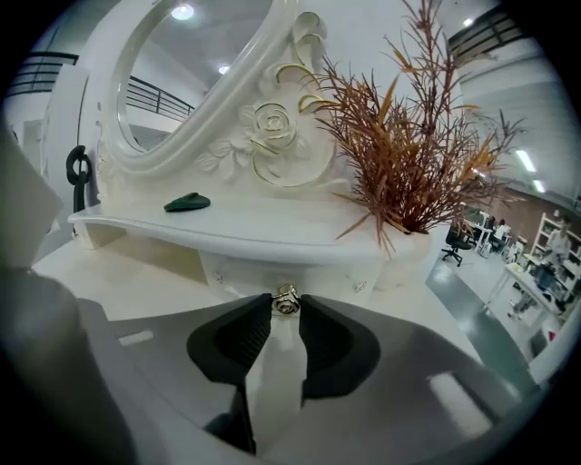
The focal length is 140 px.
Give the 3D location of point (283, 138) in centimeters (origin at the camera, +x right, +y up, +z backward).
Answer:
(-0.8, 11.1, -15.0)

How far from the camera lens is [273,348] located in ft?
0.301

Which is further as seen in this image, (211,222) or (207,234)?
(211,222)

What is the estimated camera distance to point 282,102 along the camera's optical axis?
0.142 m

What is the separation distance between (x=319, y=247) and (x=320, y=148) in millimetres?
145

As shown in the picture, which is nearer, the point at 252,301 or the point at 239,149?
the point at 252,301

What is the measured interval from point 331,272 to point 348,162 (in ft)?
0.476

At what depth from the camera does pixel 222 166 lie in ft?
0.599

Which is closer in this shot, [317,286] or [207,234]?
[207,234]

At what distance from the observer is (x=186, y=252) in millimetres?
199

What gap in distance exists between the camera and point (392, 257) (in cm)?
7.8

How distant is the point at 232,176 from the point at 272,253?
0.532ft

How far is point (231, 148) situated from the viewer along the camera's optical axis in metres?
0.171

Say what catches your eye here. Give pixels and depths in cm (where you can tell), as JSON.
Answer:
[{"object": "dried reddish plant", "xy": [408, 155]}, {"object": "small drawer", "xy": [246, 270], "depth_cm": 11.0}, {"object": "metal knob", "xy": [286, 301], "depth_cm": 10.2}]

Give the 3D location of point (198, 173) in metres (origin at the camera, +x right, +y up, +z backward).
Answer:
(-0.148, 0.089, -0.188)

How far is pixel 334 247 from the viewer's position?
0.251ft

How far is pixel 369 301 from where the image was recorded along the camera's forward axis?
0.135 meters

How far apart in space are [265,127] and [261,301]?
186 mm
